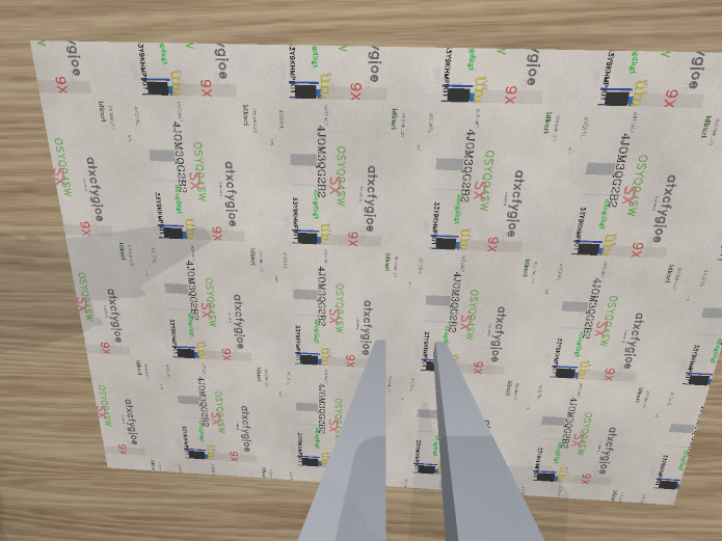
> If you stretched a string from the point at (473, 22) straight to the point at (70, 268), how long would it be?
0.204 m
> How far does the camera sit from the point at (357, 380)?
0.227 m
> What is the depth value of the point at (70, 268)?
0.217 m
